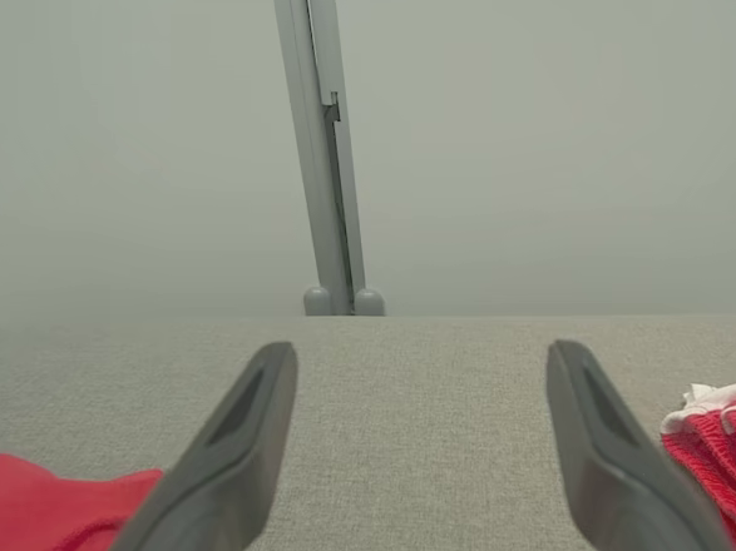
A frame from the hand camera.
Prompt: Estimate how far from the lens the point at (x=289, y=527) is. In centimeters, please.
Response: 31.0 cm.

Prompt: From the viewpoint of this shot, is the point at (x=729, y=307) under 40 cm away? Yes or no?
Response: No.

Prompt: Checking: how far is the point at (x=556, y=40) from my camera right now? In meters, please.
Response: 0.681 m.

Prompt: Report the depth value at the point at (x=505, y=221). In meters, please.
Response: 0.777 m.

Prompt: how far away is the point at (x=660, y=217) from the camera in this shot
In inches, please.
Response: 29.1 in.

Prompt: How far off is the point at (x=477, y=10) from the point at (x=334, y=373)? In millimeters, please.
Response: 460 mm.

